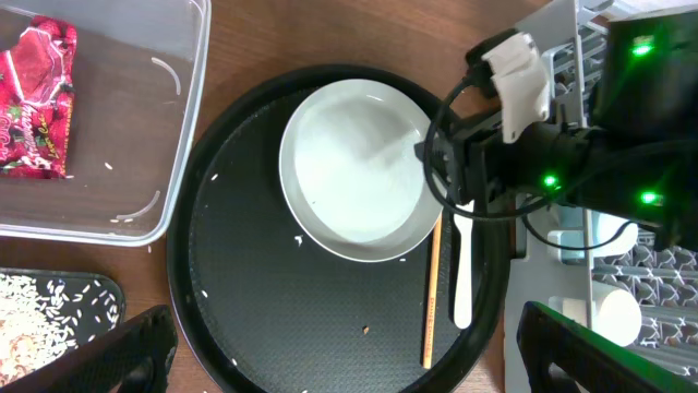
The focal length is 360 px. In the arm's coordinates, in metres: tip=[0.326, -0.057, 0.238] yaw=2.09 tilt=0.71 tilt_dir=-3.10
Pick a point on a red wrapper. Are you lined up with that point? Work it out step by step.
Red wrapper: at (37, 98)
Spot straight below the gripper: (248, 274)
Error right in the image ≈ -0.167 m
Error up in the image ≈ 0.136 m
Image right, in the arm's axes = (cos(yaw), sin(yaw)) = (cos(2.09), sin(2.09)) = (-0.496, 0.868)
Image up, in the arm's axes = (-sin(yaw), cos(yaw)) = (-0.868, -0.496)
Move = error right × image right + error up × image up = -0.167 × (-0.496, 0.868) + 0.136 × (-0.868, -0.496) = (-0.035, -0.212) m
Target = tip + move = (0.326, -0.057) + (-0.035, -0.212) = (0.291, -0.269) m
Length of the move = √((-0.035)² + (-0.212)²) = 0.215 m
Lined up (within 0.02 m)? 0.215 ≥ 0.02, so no
